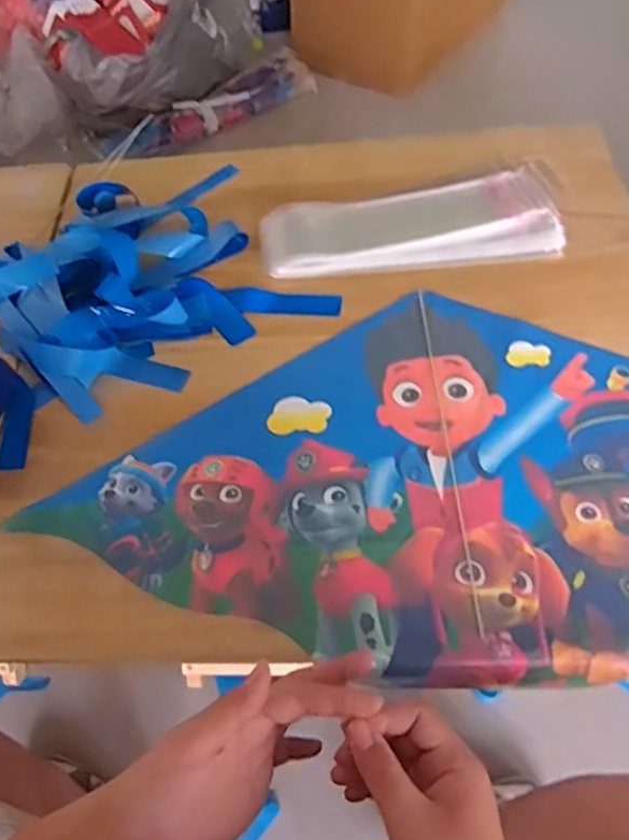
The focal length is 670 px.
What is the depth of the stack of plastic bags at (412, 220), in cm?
88.2
